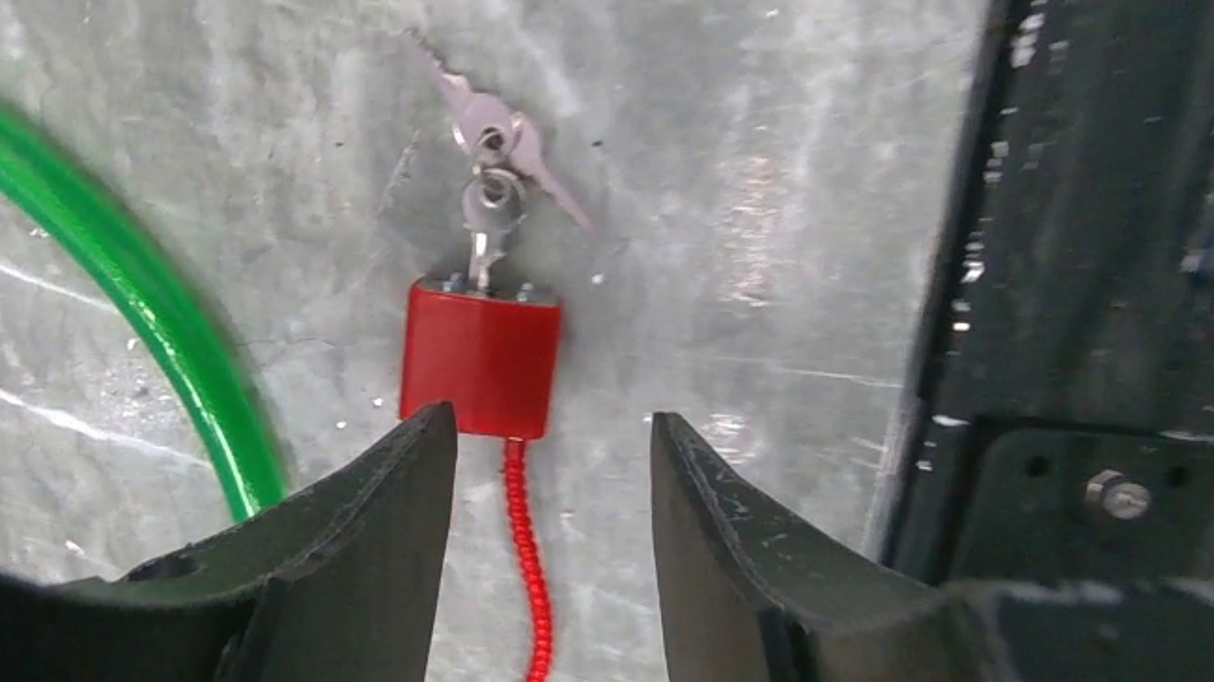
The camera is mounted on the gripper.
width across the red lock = 0.03 m
